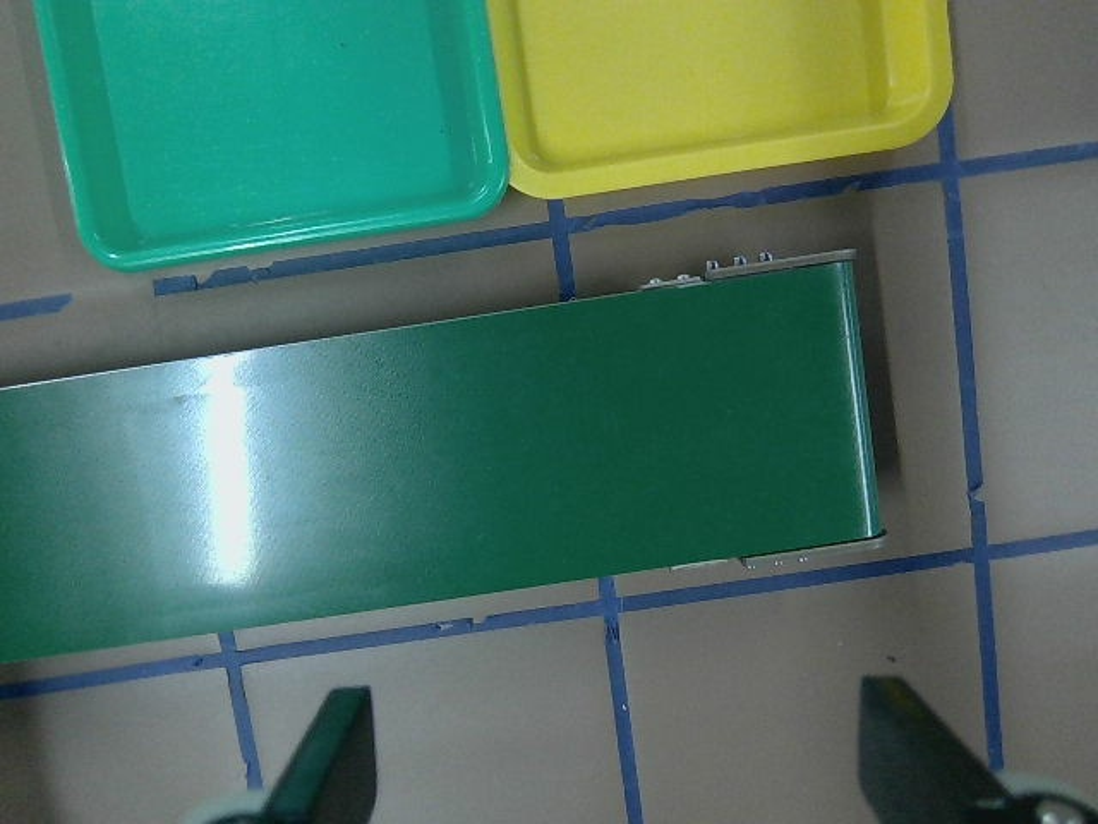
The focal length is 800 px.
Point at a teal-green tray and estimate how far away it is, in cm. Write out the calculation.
Location: (227, 127)
Edges: (61, 139), (493, 74)
Span in pixels = sqrt((493 - 61)**2 + (139 - 74)**2) = 437 px
Physical span ~ 25.0 cm
Distance from the camera = focal length * physical span / span in pixels = 800 * 25.0 / 437 = 45.8 cm
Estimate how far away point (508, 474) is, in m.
0.425
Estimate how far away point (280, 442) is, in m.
0.425
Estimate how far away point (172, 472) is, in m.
0.426
